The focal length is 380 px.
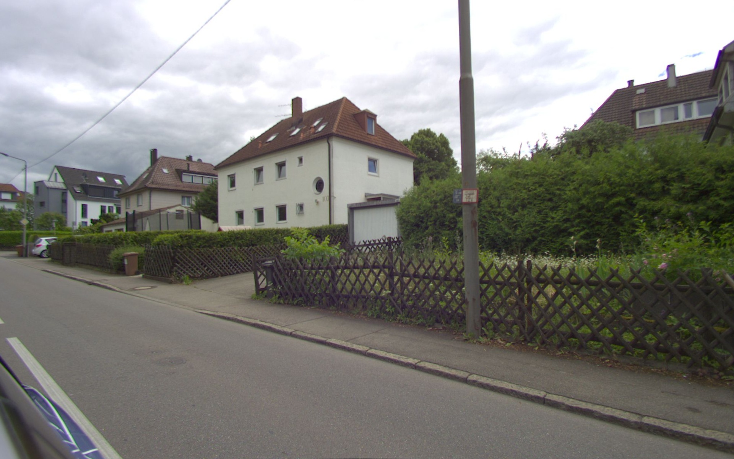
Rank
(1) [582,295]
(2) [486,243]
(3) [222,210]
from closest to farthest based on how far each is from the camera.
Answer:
(1) [582,295], (2) [486,243], (3) [222,210]

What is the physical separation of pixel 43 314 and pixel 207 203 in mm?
28173

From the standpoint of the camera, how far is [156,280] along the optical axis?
521 inches

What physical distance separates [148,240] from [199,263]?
18.7 ft

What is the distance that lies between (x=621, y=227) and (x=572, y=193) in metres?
1.14

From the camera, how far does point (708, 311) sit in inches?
180

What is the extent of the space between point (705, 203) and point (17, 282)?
20.7 m

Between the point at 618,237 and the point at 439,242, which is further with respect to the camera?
the point at 439,242

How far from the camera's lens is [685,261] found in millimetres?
4715

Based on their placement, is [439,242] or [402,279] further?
[439,242]

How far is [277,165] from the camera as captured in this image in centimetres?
2572

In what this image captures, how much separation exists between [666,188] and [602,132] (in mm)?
11091

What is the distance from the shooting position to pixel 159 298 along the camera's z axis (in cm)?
995

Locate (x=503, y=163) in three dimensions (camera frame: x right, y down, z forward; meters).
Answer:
(6.28, -2.77, 16.84)

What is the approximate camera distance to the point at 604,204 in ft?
26.3

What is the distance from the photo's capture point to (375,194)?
80.8ft

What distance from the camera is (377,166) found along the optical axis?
996 inches

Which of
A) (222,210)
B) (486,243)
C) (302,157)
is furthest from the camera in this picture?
(222,210)

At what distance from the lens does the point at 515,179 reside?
9651 mm

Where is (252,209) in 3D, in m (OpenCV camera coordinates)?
(-7.89, -1.31, 27.52)

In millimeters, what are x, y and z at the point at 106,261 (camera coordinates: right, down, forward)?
(-11599, 1443, 17335)

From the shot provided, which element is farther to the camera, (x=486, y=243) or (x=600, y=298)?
(x=486, y=243)

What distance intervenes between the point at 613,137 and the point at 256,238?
16532 millimetres
